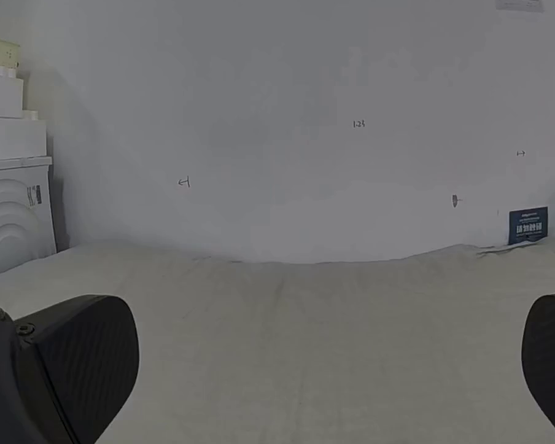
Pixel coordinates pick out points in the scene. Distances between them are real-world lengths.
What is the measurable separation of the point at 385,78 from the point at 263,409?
3.387ft

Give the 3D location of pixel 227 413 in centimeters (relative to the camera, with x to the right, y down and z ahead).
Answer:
(-8.3, 29.7, 49.4)

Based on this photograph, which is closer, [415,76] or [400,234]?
[415,76]

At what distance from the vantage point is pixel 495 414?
404mm

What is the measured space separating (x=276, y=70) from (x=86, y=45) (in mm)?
870

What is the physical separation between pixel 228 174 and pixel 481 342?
95.2cm

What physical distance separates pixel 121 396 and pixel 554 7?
1.59m

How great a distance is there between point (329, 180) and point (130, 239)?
83.4 cm

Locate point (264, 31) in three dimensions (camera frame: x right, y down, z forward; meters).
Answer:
(-0.060, -0.660, 1.095)

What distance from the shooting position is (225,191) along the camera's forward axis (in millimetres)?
1252

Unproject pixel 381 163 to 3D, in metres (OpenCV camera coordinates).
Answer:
(0.352, -0.191, 1.132)

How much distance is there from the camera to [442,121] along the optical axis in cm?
106.3

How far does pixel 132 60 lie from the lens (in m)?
1.21

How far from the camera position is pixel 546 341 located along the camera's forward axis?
0.07m

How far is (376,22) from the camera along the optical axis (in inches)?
40.13

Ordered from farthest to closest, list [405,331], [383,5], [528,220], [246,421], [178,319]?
1. [528,220]
2. [383,5]
3. [178,319]
4. [405,331]
5. [246,421]

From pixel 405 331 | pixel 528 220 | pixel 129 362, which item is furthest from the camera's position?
pixel 528 220

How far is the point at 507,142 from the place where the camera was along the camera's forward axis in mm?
1036

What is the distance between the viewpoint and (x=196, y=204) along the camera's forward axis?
1284 millimetres

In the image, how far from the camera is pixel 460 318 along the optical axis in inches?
26.69

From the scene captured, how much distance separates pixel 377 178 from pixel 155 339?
2.769ft

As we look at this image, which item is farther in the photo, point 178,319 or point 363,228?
point 363,228

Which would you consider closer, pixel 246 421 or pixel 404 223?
pixel 246 421
